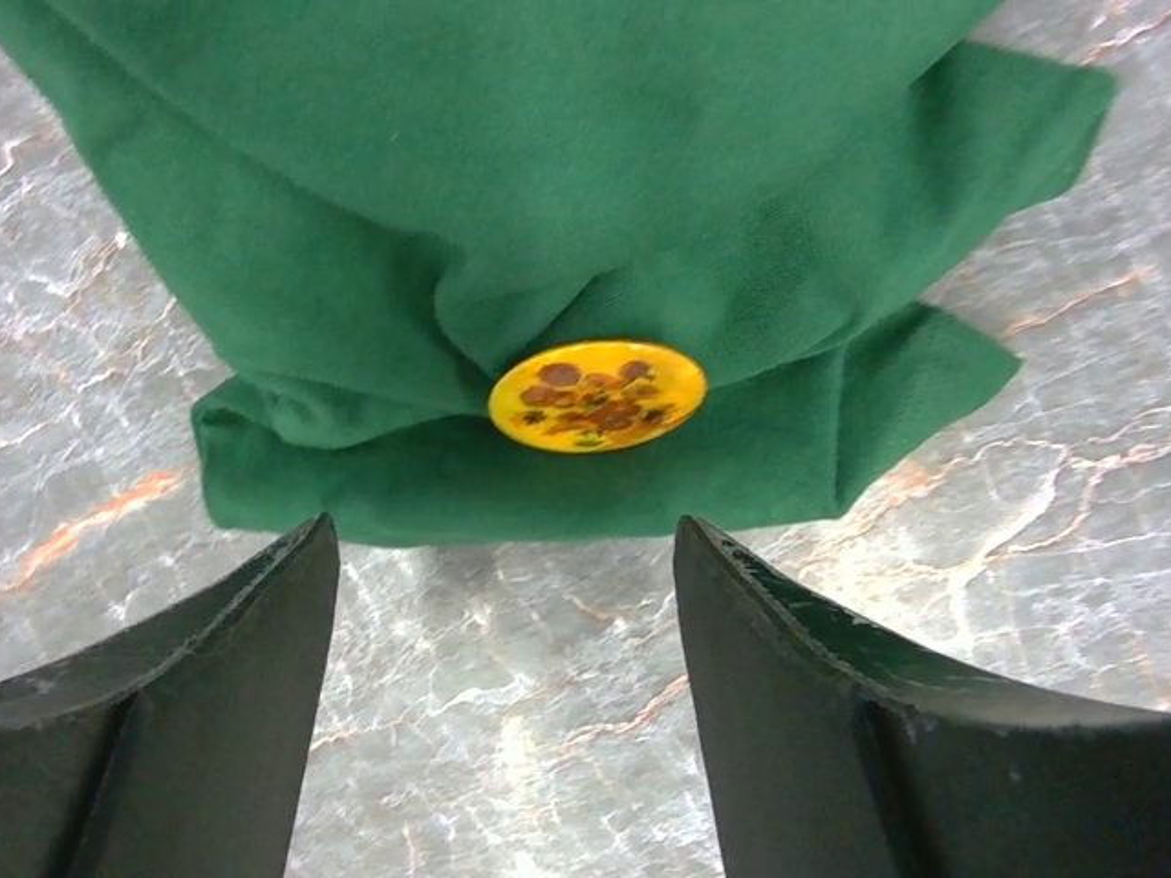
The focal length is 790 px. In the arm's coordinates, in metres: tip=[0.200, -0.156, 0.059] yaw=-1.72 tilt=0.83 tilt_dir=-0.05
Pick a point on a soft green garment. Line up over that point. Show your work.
Soft green garment: at (436, 187)
Spot straight below the gripper: (519, 519)
Gap right in the image: about -0.008 m
Gap up in the image: about 0.060 m
Image right, in the arm's axes = (cos(yaw), sin(yaw)) = (cos(-1.72), sin(-1.72)) = (-0.149, -0.989)
Image up, in the arm's axes = (-sin(yaw), cos(yaw)) = (0.989, -0.149)
Move = gap right * image right + gap up * image up = -0.008 * (-0.149, -0.989) + 0.060 * (0.989, -0.149) = (0.061, -0.001) m
Target = tip + move = (0.200, -0.156) + (0.061, -0.001) = (0.261, -0.157) m
Distance to move = sqrt(0.061^2 + (-0.001)^2) = 0.061 m
Lined up to begin with (within 0.02 m)? 0.061 >= 0.02, so no
